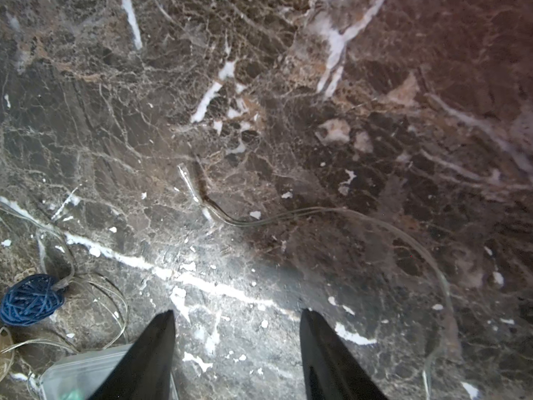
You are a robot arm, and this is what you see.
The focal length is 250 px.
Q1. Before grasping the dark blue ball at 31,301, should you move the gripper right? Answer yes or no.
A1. no

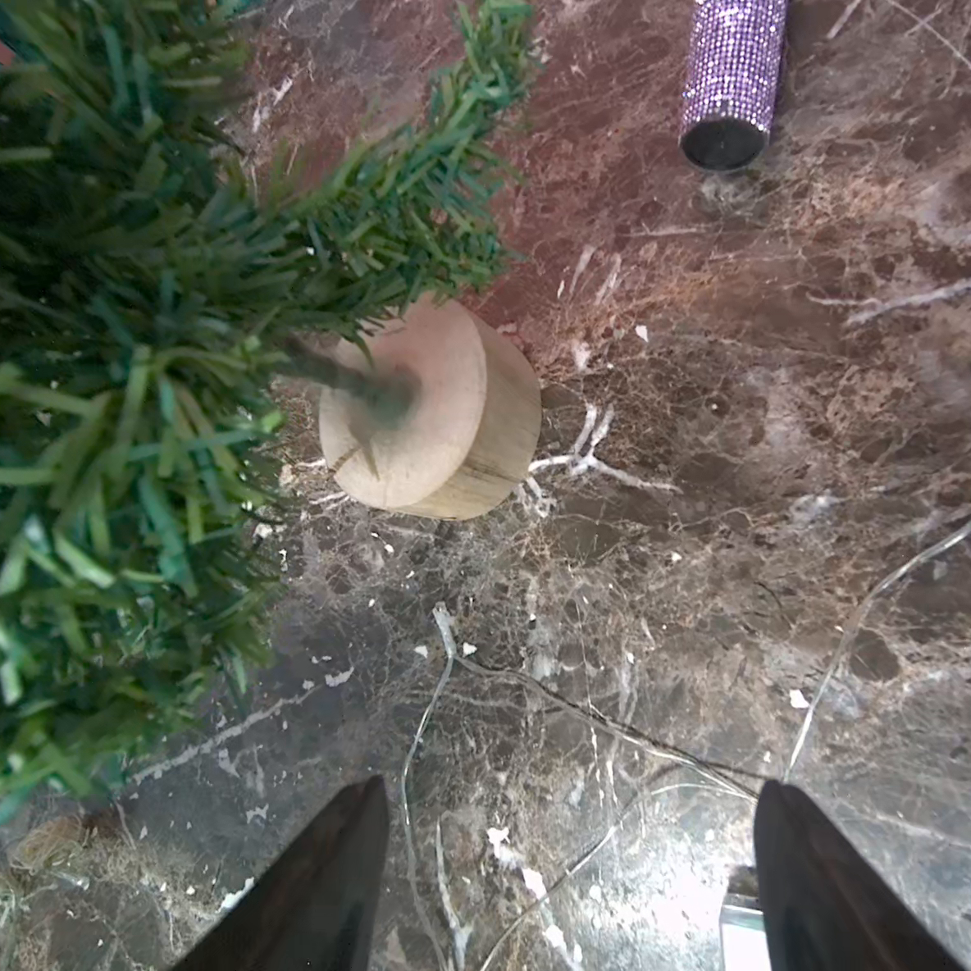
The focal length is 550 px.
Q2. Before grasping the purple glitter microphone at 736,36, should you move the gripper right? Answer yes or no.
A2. yes

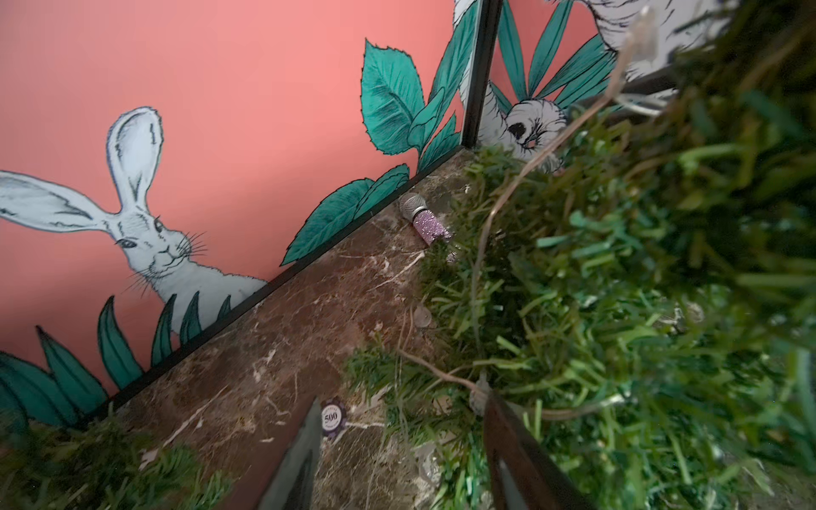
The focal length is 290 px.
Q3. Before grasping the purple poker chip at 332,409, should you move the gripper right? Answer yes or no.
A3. no

